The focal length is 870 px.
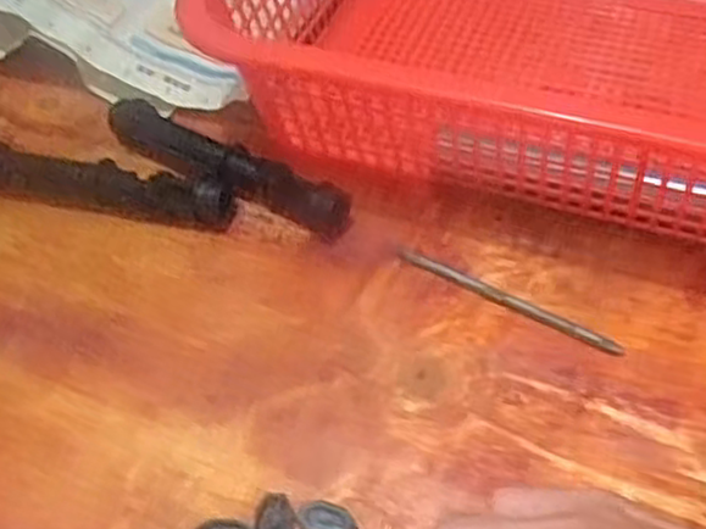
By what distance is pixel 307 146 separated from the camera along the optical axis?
446mm

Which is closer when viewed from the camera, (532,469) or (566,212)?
(532,469)

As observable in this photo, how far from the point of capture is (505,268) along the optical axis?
40.3 centimetres

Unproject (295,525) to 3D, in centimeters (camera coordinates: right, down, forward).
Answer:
(-2.2, 9.9, 33.0)

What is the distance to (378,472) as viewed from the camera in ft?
1.14

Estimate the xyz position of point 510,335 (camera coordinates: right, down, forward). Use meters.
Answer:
(0.069, 0.031, 0.381)

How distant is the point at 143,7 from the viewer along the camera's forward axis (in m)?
0.51

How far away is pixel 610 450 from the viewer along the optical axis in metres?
0.34

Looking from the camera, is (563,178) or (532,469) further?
(563,178)

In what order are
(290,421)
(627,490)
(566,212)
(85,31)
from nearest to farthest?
(627,490) < (290,421) < (566,212) < (85,31)

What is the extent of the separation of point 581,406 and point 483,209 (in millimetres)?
115

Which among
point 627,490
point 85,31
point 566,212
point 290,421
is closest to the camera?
point 627,490

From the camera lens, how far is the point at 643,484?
333mm

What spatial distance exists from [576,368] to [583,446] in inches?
1.43

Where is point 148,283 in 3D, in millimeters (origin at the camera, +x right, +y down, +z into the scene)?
(-98, 9, 419)

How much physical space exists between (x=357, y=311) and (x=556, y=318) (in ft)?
0.29

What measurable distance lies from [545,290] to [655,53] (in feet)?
0.57

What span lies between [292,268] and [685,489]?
0.650ft

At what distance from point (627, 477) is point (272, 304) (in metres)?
0.17

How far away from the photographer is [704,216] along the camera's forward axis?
0.38 m

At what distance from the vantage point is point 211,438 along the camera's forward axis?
364mm

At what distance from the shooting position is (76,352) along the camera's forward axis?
0.40 meters

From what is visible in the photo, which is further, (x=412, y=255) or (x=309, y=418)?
(x=412, y=255)
